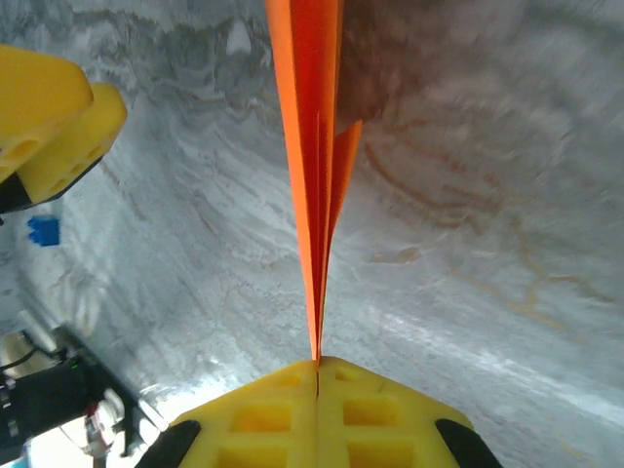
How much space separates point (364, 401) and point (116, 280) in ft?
1.142

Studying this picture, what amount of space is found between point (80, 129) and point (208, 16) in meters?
0.108

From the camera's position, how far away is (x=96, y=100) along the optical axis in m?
0.170

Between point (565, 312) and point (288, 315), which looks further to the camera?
point (288, 315)

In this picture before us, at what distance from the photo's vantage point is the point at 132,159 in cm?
31.0

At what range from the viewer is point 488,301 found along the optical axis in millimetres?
140

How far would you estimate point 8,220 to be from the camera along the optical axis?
1.947ft

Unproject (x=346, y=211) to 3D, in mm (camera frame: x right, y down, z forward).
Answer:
(15, -11, 177)

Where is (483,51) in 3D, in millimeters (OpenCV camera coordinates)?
(59, -64, 131)

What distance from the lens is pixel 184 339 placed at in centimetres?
28.8

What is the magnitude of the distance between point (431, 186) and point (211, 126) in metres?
0.148

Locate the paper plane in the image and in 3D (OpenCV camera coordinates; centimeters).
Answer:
(314, 186), at (0.0, -1.0, 8.2)

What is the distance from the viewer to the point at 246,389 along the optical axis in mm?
75

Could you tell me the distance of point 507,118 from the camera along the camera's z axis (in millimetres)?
129

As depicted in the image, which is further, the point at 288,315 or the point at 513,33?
the point at 288,315

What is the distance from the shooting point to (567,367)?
125 millimetres

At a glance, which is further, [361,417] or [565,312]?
[565,312]

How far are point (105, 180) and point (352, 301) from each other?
28.2 centimetres
